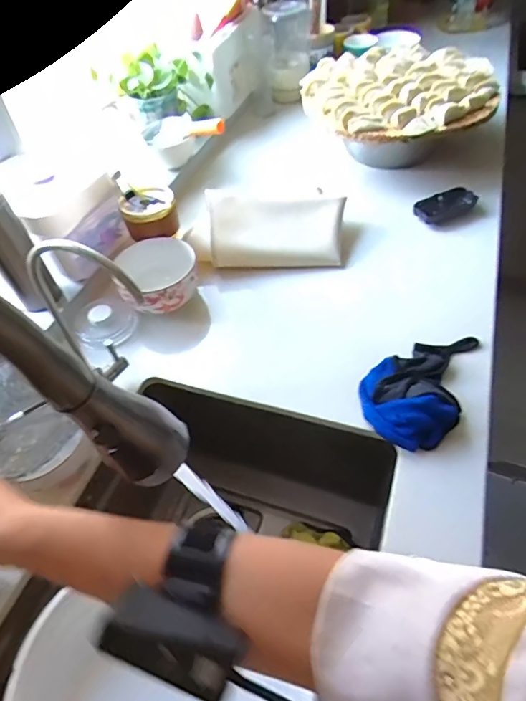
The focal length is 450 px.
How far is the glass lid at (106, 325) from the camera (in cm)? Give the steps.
Endpoints: (74, 321), (138, 321)
Physical size: about 9.6 cm
Apparent size = 138 - 74 = 64 px
Depth = focal length * physical size / apparent size = 450 * 9.6 / 64 = 67.5 cm
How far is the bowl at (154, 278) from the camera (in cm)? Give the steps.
Endpoints: (113, 279), (197, 279)
Physical size: about 12.6 cm
Apparent size = 197 - 113 = 84 px
Depth = focal length * physical size / apparent size = 450 * 12.6 / 84 = 67.5 cm
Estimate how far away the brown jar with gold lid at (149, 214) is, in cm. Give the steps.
Endpoints: (121, 214), (177, 214)
Physical size: about 9.0 cm
Apparent size = 177 - 121 = 56 px
Depth = focal length * physical size / apparent size = 450 * 9.0 / 56 = 72.3 cm
